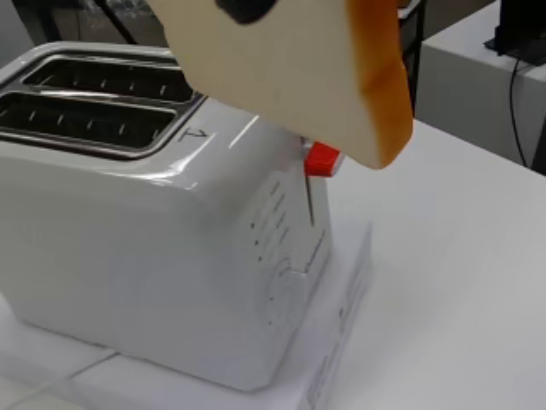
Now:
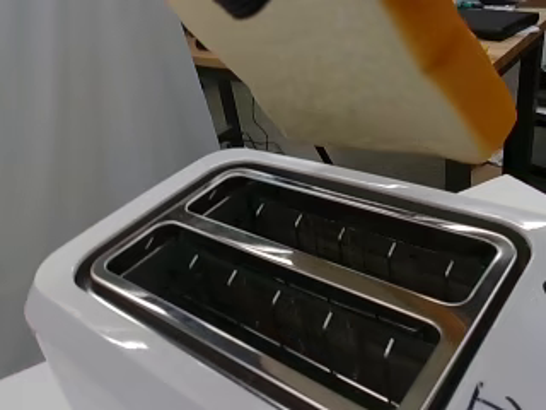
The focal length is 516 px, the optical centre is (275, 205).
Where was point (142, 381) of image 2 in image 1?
[12, 164]
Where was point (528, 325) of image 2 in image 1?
[216, 103]
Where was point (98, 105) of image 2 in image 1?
out of view
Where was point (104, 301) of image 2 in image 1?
out of view
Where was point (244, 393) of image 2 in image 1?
[72, 153]
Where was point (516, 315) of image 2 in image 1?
[212, 100]
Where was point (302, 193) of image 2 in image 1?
[103, 63]
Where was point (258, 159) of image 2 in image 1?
[70, 47]
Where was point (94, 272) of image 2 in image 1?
out of view
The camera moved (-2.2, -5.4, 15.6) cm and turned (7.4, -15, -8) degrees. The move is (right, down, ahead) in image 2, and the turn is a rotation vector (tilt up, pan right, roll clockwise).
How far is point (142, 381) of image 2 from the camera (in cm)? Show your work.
In image 1: (12, 164)
Lens distortion: small
Without the rotation = (12, 164) rotated by (-7.4, 15, 8) degrees = (169, 208)
Parallax in y = 208 − 381 = -173 px
Pixels from centre = 208 − 205 = 3 px
Depth = (focal length × move down − pixels from centre × move ahead) ÷ parallax = (516 × (-5.4) − 3 × 15.6) ÷ (-173) = (-2786.4 − 46.8) ÷ (-173) = -2833.2 ÷ (-173) = 16.4 cm
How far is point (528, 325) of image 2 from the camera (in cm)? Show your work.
In image 1: (216, 103)
Lens distortion: small
Without the rotation = (216, 103) rotated by (-7.4, 15, 8) degrees = (362, 173)
Parallax in x = 362 − 528 = -166 px
Pixels from centre = 362 − 275 = 87 px
Depth = (focal length × move right − pixels from centre × move ahead) ÷ parallax = (516 × (-2.2) − 87 × 15.6) ÷ (-166) = (-1135.2 − 1357.2) ÷ (-166) = -2492.4 ÷ (-166) = 15.0 cm
